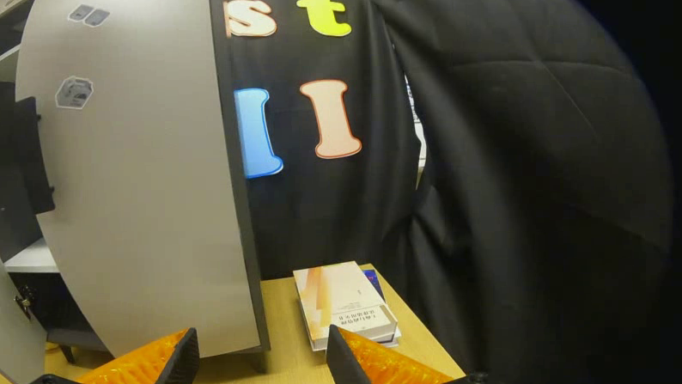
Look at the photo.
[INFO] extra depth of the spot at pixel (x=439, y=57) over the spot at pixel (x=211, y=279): 18 inches
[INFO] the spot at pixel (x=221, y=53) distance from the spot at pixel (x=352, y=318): 21 inches
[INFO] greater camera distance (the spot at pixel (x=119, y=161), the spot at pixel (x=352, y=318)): the spot at pixel (x=352, y=318)
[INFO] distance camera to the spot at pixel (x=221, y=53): 10 inches
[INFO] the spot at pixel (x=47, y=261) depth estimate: 9 inches
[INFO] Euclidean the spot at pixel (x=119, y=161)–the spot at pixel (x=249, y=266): 9 inches
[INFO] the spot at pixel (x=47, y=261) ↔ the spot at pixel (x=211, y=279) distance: 12 inches
